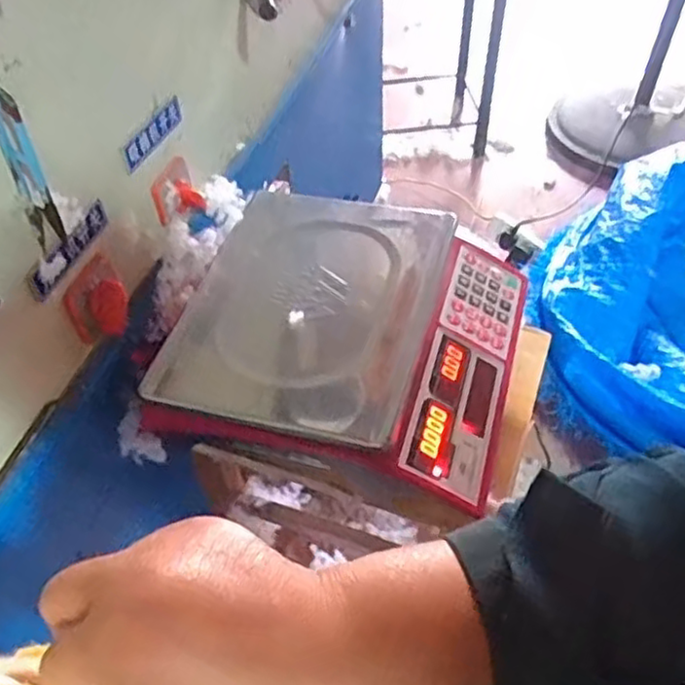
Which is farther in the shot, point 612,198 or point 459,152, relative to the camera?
point 459,152

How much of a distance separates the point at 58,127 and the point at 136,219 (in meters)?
0.12

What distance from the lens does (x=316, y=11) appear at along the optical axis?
0.96m

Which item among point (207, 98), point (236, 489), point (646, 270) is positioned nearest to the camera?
point (207, 98)

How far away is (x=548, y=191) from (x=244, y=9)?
105.5 centimetres

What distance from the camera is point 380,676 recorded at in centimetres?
24.0

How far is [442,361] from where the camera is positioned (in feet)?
2.13

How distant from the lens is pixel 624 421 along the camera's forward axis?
3.371ft

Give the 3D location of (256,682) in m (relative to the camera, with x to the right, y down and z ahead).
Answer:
(-0.028, 0.112, 0.228)

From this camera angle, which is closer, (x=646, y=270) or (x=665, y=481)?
(x=665, y=481)

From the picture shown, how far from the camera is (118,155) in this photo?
0.60m

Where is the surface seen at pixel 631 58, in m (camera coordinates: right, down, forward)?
(0.658, -0.645, 1.578)

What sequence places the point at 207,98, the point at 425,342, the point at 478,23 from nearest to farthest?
1. the point at 425,342
2. the point at 207,98
3. the point at 478,23

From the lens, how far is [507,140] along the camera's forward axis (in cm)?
169.0

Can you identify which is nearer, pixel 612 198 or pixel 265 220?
pixel 265 220

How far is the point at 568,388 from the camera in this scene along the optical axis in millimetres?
1085

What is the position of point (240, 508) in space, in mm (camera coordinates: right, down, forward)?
(-117, 192, 801)

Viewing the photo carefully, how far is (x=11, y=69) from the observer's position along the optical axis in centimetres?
46.4

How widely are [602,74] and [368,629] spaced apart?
166.4cm

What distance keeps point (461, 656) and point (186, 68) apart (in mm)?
602

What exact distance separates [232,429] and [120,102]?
11.65 inches

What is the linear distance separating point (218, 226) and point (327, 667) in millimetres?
566

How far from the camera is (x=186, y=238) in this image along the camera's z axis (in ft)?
2.18
